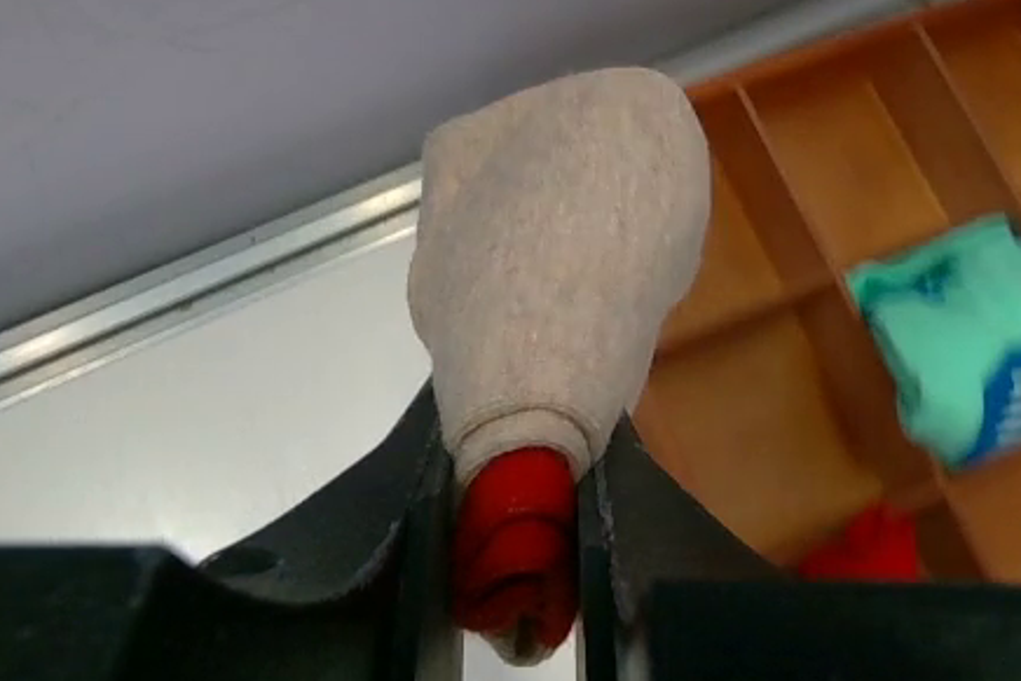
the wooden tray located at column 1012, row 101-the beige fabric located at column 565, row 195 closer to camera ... beige fabric
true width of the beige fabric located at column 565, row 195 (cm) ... 4.2
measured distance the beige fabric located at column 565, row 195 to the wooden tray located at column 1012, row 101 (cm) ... 36.3
